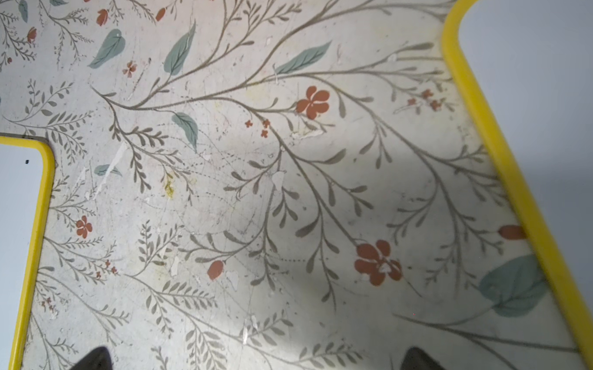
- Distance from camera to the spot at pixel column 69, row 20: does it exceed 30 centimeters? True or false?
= false
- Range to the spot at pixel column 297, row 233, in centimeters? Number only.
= 14.2
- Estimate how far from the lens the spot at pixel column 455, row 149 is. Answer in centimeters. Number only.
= 13.2
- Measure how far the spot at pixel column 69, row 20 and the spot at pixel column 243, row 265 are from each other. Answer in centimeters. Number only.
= 21.7
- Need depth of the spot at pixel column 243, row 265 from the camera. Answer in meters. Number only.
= 0.146
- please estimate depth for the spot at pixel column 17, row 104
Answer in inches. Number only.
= 8.2
